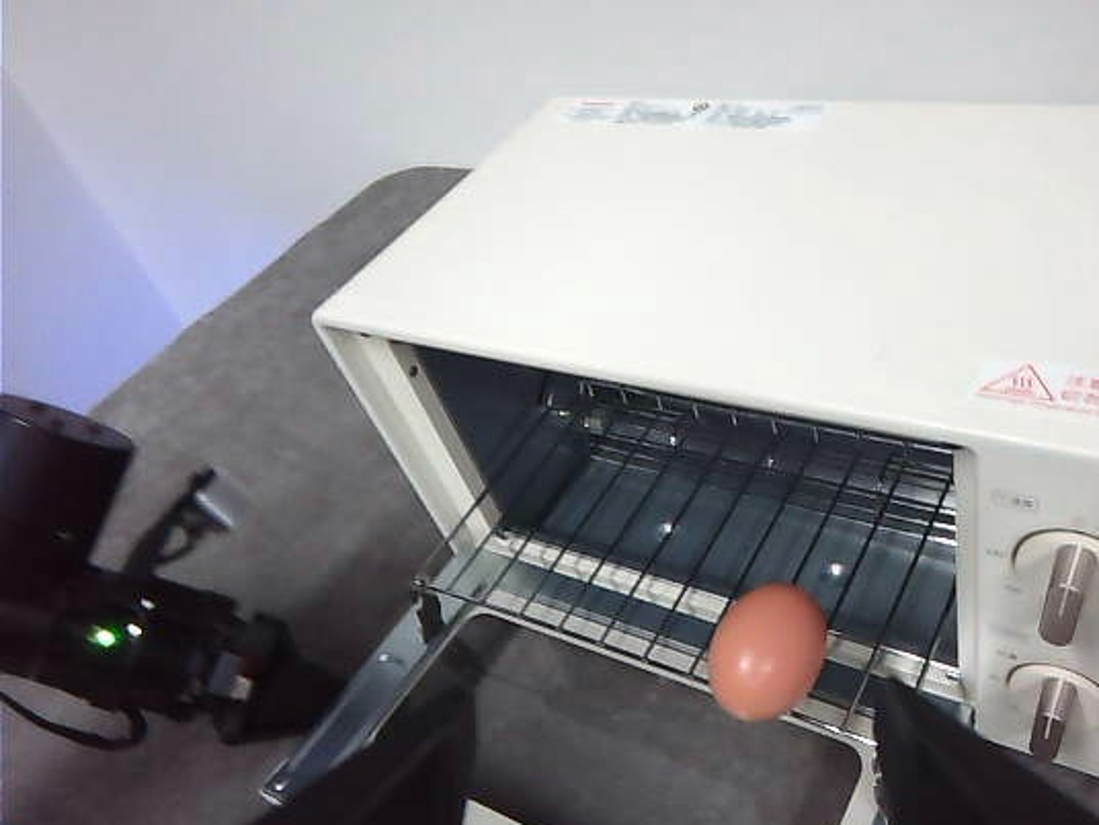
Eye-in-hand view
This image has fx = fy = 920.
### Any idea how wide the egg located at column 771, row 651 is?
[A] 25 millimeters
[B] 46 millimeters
B

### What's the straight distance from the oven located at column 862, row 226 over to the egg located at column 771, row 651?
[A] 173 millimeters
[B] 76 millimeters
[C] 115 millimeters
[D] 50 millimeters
A

